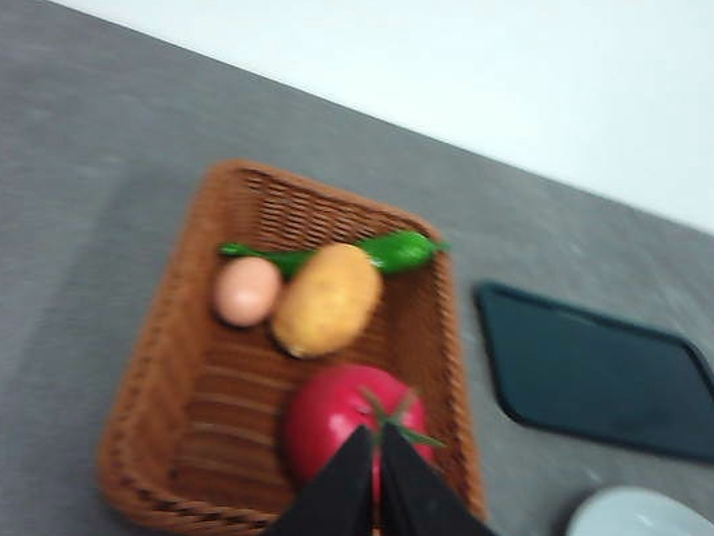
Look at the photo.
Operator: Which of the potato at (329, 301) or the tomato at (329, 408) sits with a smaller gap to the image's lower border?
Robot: the tomato
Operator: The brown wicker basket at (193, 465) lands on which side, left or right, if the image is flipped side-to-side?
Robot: right
